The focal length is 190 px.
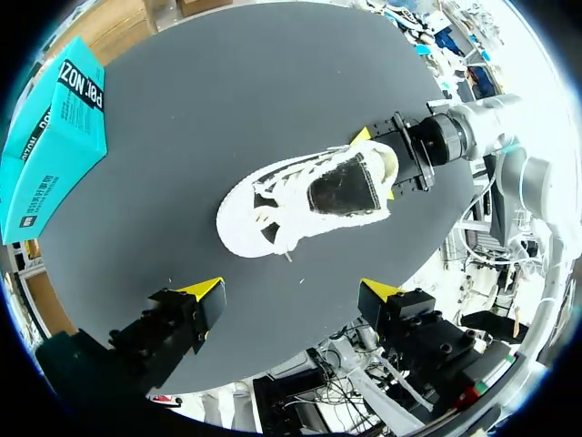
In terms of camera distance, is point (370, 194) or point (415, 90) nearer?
point (370, 194)

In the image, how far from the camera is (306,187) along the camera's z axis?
18.2cm

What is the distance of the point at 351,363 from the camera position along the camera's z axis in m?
0.797

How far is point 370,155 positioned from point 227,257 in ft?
0.823

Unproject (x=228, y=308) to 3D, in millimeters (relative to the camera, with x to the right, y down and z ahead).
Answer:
(-94, 138, 247)

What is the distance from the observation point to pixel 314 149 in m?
0.272

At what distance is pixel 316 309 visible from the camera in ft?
0.925

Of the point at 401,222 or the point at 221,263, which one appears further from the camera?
the point at 401,222

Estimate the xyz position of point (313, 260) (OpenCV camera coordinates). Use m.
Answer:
(0.030, 0.069, 0.277)

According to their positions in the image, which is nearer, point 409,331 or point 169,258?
point 409,331

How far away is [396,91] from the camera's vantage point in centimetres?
31.5

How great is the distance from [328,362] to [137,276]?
3.800ft

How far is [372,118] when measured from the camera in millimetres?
297

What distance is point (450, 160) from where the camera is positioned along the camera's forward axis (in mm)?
179

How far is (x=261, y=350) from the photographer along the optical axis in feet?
0.857

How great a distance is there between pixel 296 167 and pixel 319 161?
0.095 ft

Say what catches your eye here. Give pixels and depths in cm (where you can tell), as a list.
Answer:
- shoe (309, 195): 18.2 cm
- shoebox (55, 137)

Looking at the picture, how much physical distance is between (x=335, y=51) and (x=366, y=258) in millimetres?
405
